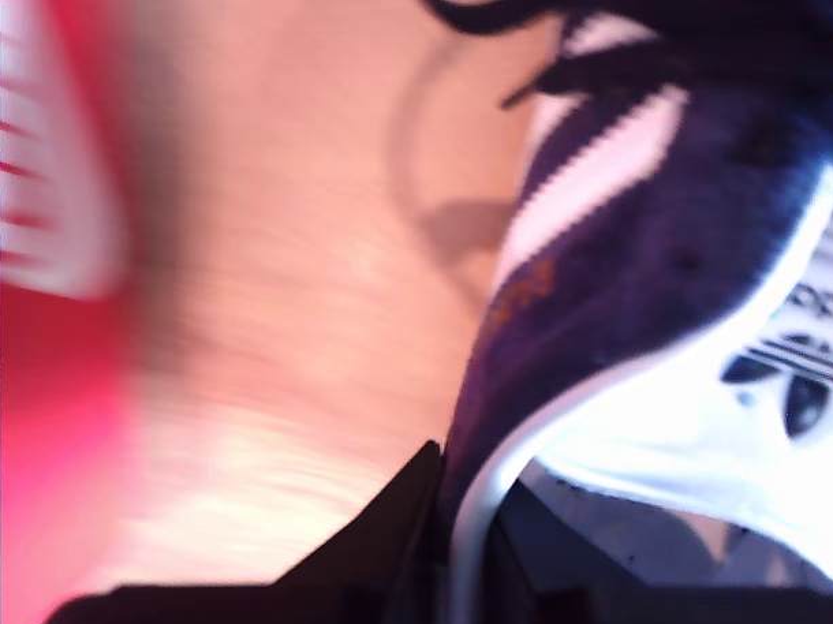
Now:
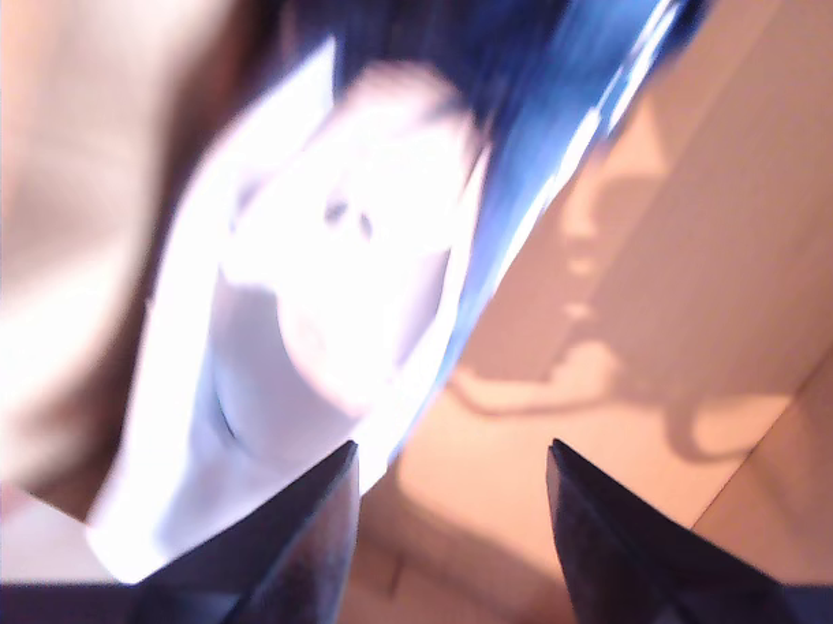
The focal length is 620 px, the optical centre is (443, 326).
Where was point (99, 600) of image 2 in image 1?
on the gripper
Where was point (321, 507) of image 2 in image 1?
on the gripper
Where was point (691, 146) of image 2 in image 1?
out of view
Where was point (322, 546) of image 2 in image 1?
on the gripper
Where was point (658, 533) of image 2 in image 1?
on the gripper
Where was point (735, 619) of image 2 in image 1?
on the gripper
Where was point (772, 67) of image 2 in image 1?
out of view
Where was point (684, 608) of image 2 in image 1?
on the gripper
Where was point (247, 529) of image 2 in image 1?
on the gripper
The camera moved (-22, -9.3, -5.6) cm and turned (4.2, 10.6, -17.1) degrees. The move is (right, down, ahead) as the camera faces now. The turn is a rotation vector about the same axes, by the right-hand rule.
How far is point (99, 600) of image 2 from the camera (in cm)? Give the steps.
Same point in image 1: it moves with the camera, so can't triangulate
Depth by eye ≈ 5.6 cm
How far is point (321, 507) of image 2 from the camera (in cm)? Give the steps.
Same point in image 1: it moves with the camera, so can't triangulate
Depth by eye ≈ 10.1 cm
